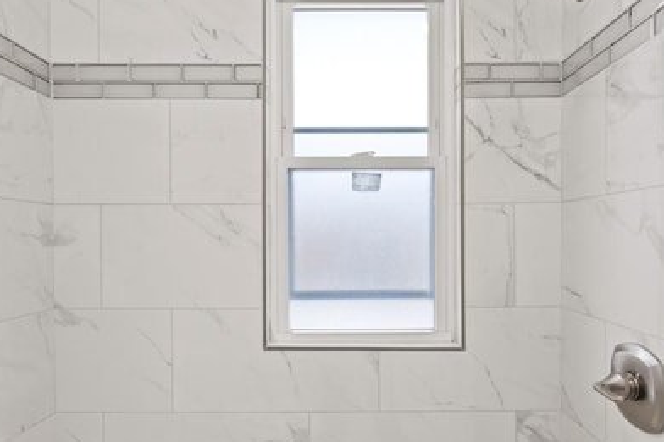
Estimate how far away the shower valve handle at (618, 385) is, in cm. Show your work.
Edge pixels: (593, 389), (642, 383)
True span ≈ 9.7 cm
Apparent span = √((642 − 593)² + (389 − 383)²) = 49 px
Focal length ≈ 630 px
Distance from the camera = focal length × true span ÷ apparent span = 630 × 9.7 ÷ 49 = 124.7 cm
